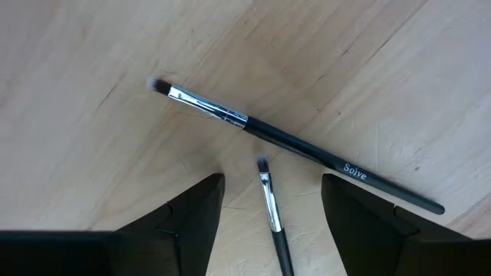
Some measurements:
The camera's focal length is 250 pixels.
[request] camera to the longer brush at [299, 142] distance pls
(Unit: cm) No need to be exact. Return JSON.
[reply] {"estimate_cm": 10}
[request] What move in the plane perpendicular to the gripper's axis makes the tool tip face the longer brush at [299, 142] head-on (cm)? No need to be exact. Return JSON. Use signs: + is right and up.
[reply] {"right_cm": 1, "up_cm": 2}
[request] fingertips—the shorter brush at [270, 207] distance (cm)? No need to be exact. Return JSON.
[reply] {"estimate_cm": 1}
